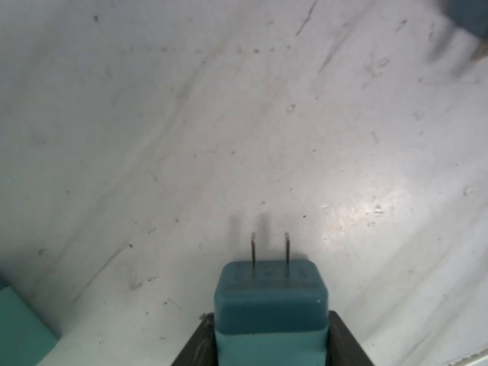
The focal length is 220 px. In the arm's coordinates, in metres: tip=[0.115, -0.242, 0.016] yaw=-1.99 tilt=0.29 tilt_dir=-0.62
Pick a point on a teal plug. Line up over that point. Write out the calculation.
Teal plug: at (270, 305)
Going straight down, the gripper lands at: (265, 320)
Gap right in the picture ≈ 0.000 m
Gap up in the picture ≈ 0.021 m
Picture right, in the arm's axes = (cos(yaw), sin(yaw)) = (cos(-1.99), sin(-1.99)) = (-0.407, -0.913)
Picture up, in the arm's axes = (-sin(yaw), cos(yaw)) = (0.913, -0.407)
Move = gap right * picture right + gap up * picture up = 0.000 * (-0.407, -0.913) + 0.021 * (0.913, -0.407) = (0.019, -0.009) m
Target = tip + move = (0.115, -0.242) + (0.019, -0.009) = (0.134, -0.251) m
Distance to move = sqrt(0.019^2 + (-0.009)^2) = 0.021 m
Lined up to begin with (within 0.02 m)? 0.021 >= 0.02, so no
